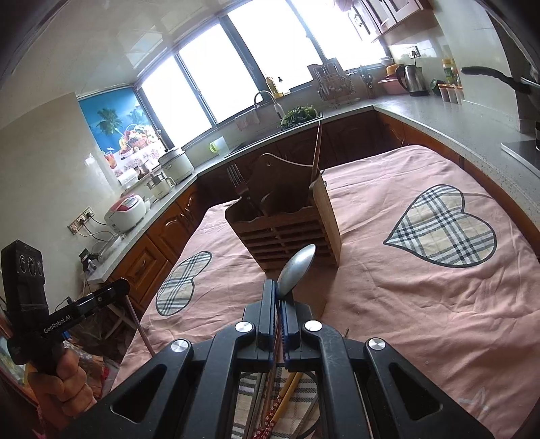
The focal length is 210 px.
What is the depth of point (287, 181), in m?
0.307
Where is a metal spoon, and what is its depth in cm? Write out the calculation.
Location: (299, 264)
Endpoints: (277, 290), (315, 245)
Size in the image = sqrt((315 - 277)^2 + (290 - 245)^2) = 59 px
True size: about 3.2 cm
Distance from the camera = focal length * true size / size in the image = 210 * 3.2 / 59 = 11.4 cm
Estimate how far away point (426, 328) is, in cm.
16.5
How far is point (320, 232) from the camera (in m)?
0.278
